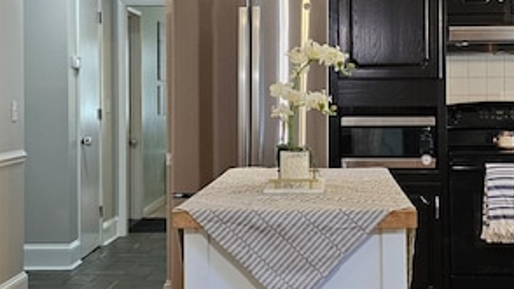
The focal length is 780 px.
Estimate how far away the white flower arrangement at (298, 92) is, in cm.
252.0
